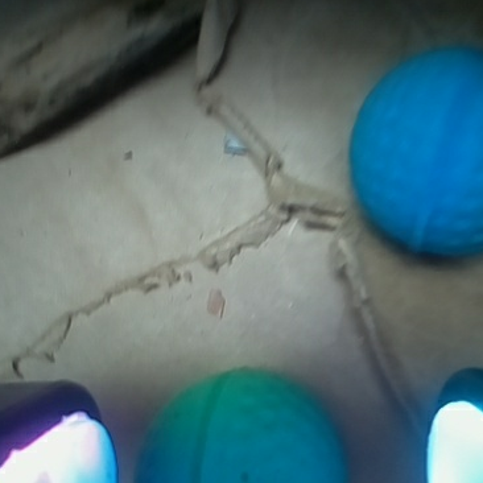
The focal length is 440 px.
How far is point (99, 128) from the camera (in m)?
0.108
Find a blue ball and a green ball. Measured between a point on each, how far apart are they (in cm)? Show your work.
Blue ball: pixel (457, 152), depth: about 7.6 cm
Green ball: pixel (240, 470), depth: about 6.9 cm
Offset in the image plane: about 6.5 cm
Depth offset = 7.6 - 6.9 = 0.7 cm
Distance = sqrt(offset in the image plane^2 + depth offset^2) = sqrt(6.5^2 + 0.7^2) = 6.5 cm
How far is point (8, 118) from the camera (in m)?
0.099
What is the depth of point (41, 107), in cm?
9.9
